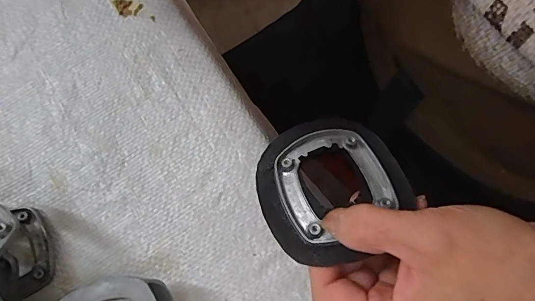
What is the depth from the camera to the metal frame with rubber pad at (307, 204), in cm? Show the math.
Opposite edges: (256, 192), (413, 192)
True size across the line of sight ≈ 8.4 cm
Size in the image = 413 − 256 = 157 px
Focal length ≈ 390 px
Distance from the camera = focal length × true size / size in the image = 390 × 8.4 / 157 = 20.9 cm
